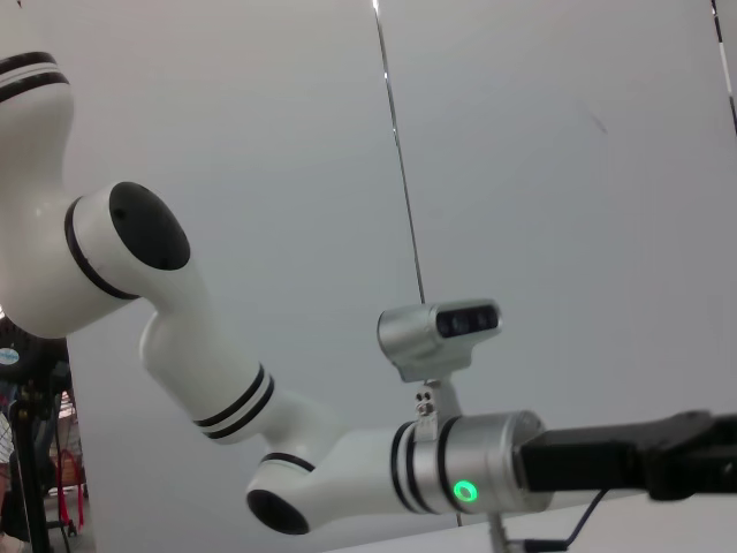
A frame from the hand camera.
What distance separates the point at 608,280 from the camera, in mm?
820 millimeters
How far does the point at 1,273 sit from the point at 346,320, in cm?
45.6 centimeters
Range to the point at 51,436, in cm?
152.1 centimeters
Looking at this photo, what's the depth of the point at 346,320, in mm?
795 millimeters
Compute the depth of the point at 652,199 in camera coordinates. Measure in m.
0.823 meters
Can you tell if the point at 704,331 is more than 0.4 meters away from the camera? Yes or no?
yes
